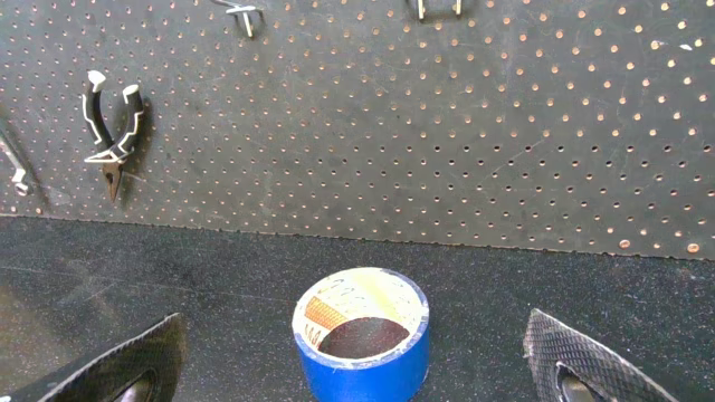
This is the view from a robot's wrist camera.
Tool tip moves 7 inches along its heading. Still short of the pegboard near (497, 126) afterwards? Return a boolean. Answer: true
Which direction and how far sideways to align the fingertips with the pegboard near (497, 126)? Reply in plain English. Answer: Approximately 4.3 inches to the right.
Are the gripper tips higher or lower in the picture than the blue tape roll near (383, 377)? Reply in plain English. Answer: The gripper tips are higher in the picture.
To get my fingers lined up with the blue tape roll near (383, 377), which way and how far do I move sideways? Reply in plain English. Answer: Approximately 0.5 inches to the right.
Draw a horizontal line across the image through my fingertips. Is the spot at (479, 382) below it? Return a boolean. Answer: True.
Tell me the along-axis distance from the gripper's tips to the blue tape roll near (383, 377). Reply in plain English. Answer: Looks like 2.2 inches.
